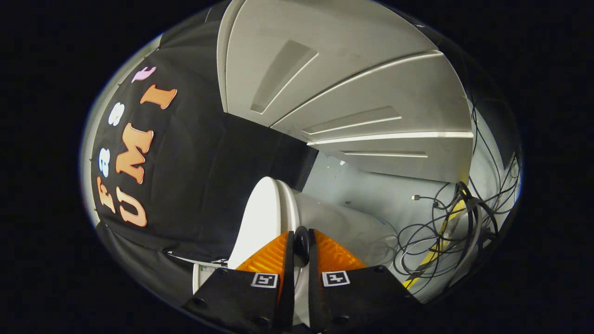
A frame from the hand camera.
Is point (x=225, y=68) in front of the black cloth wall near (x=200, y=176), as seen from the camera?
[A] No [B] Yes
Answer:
[B]
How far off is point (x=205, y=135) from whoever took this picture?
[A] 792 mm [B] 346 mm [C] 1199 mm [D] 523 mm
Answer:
[A]
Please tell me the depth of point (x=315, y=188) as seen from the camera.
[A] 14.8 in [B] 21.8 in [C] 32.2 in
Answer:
[C]
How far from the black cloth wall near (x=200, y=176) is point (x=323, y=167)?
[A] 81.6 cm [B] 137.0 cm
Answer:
[A]
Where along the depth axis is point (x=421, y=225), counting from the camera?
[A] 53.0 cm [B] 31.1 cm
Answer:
[B]
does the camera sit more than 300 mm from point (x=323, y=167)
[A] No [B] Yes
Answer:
[B]
